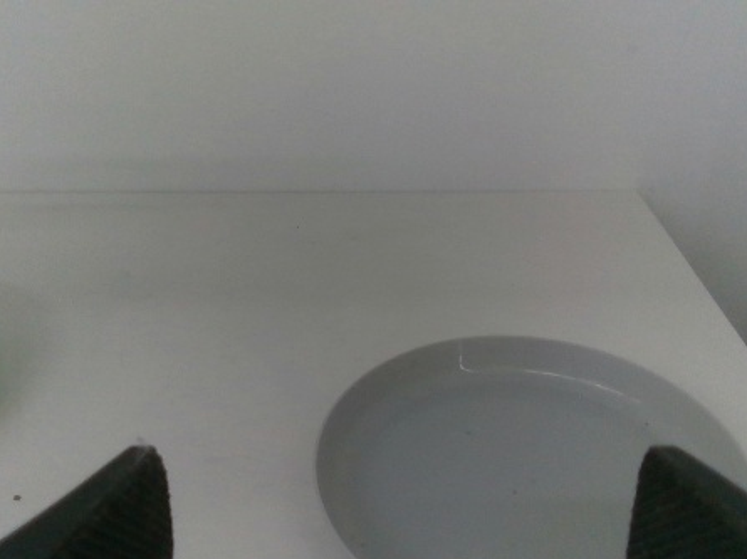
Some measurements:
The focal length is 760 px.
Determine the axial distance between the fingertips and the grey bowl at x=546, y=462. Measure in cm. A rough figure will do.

approximately 21 cm

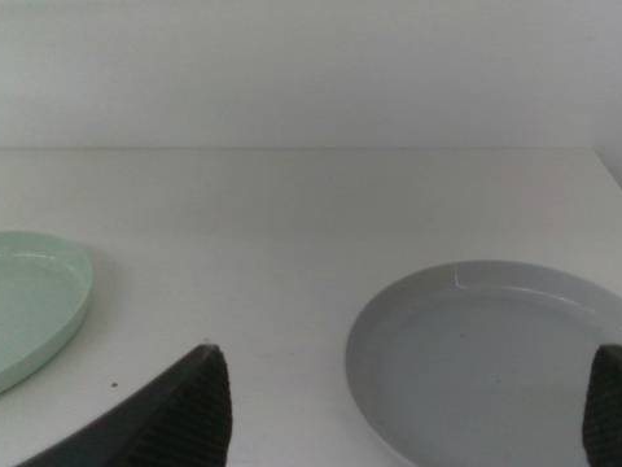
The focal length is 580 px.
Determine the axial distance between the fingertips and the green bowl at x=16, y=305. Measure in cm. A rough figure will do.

approximately 25 cm

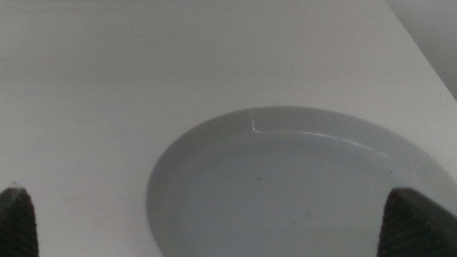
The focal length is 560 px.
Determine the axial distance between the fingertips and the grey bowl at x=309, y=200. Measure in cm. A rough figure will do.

approximately 21 cm

